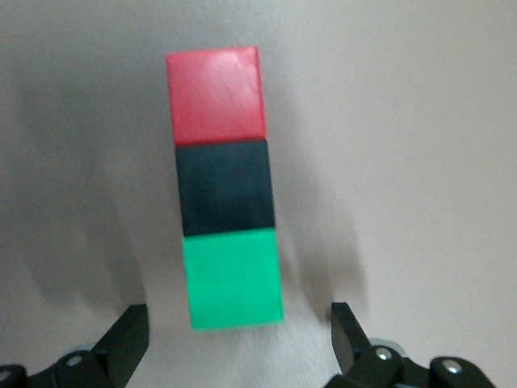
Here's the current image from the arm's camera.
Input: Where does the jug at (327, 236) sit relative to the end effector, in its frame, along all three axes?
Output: There isn't a jug in this view.
Input: For the red cube at (216, 94), what's the left/right correction for the gripper?
Output: Probably 0.6 cm left.
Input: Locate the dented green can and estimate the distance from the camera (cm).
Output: I can't see the dented green can here.
